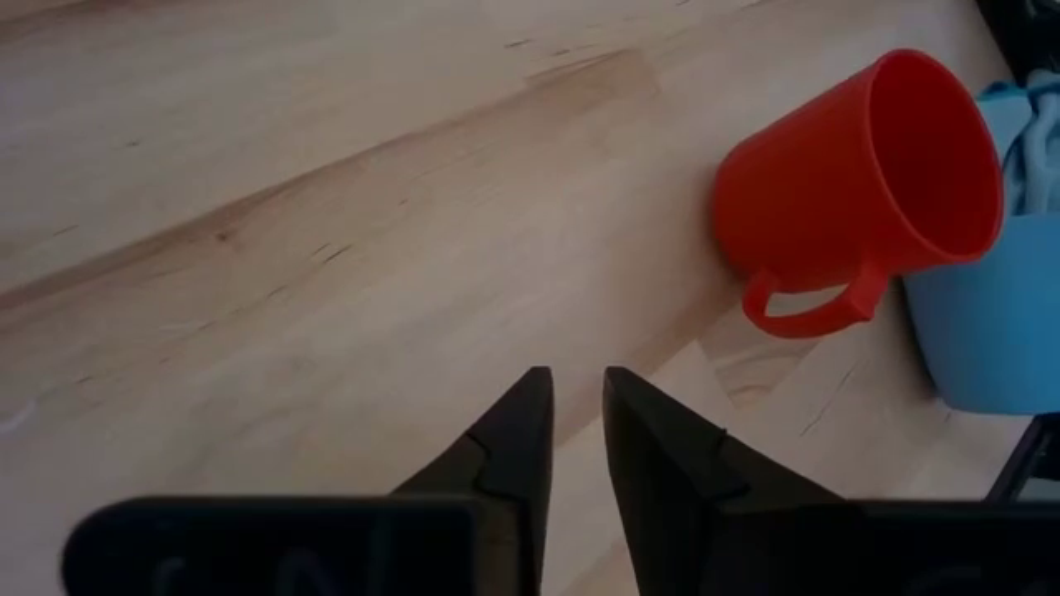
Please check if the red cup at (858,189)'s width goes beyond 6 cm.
yes
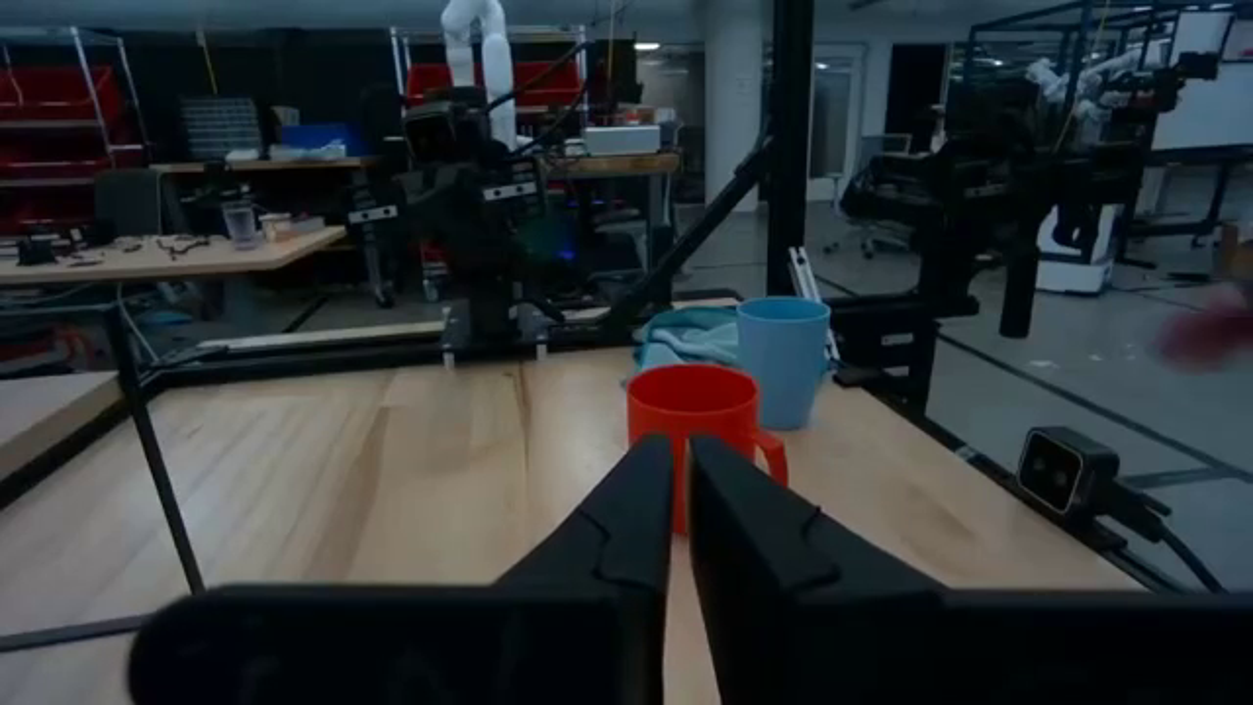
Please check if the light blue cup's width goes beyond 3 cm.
yes
